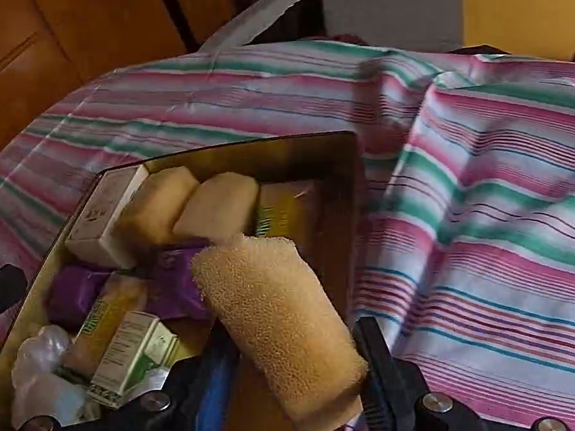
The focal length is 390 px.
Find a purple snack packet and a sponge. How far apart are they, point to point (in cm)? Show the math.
Purple snack packet: at (173, 296), depth ~ 27.2 cm
Sponge: at (269, 299), depth ~ 10.2 cm
Gap in the image plane ~ 8.7 cm
Depth gap = 27.2 - 10.2 = 17.0 cm
Total distance = sqrt(gap in the image plane**2 + depth gap**2) = sqrt(8.7**2 + 17.0**2) = 19.1 cm
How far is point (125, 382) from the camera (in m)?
0.22
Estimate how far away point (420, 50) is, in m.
0.86
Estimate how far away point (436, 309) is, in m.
0.23
